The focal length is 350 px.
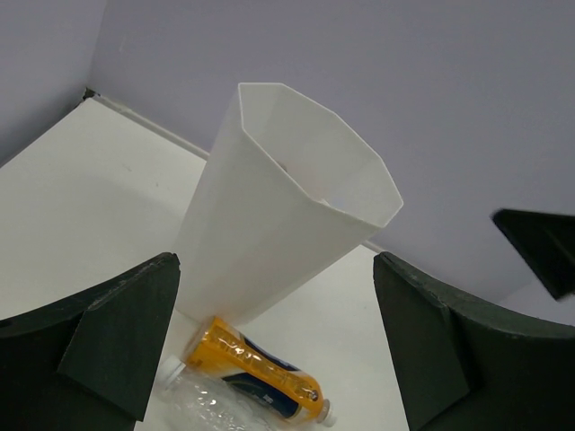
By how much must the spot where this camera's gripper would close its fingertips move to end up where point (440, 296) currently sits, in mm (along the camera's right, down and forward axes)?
(46, 4, -56)

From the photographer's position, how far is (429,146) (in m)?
0.718

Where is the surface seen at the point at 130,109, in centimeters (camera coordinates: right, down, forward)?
(-32.0, -22.2, 70.0)

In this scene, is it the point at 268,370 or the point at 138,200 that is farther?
the point at 138,200

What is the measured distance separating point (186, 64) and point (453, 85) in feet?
1.603

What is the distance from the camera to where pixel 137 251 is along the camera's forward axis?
19.53 inches

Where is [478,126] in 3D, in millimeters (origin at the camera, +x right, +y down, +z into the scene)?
(368, -184, 681)

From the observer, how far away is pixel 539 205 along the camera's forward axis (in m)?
0.795

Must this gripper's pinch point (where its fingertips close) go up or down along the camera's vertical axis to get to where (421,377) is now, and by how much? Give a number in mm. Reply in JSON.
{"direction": "down", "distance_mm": 29}

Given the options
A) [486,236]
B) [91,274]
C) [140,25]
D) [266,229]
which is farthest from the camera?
[486,236]

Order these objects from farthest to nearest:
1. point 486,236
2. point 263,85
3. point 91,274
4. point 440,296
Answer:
point 486,236, point 91,274, point 263,85, point 440,296

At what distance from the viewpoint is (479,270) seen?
37.36 inches

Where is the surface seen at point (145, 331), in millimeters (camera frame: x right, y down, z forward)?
(-47, 36, 114)

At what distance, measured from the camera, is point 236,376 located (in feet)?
1.356

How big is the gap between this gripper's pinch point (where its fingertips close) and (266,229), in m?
0.181

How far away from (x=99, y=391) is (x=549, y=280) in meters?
0.281

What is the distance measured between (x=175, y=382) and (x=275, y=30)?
1.813 ft

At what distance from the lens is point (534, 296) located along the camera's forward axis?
94.5cm

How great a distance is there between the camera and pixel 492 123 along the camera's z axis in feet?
2.218

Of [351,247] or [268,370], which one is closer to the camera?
[351,247]

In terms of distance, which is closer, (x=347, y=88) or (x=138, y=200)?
(x=138, y=200)

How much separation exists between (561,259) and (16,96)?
25.26 inches

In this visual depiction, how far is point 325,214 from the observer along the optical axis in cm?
30.3

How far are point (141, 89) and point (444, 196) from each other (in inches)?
26.75

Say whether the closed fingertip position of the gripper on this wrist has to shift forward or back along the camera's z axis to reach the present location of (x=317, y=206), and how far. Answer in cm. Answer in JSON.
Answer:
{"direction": "forward", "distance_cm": 14.6}

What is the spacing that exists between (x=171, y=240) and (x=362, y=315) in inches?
15.22

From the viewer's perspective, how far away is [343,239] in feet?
1.097
